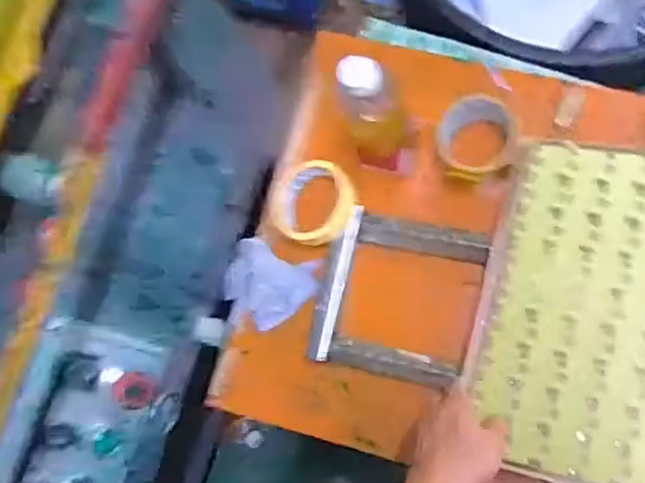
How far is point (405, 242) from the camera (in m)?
0.73
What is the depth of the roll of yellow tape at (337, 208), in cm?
76.0
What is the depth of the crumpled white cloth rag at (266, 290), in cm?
76.8
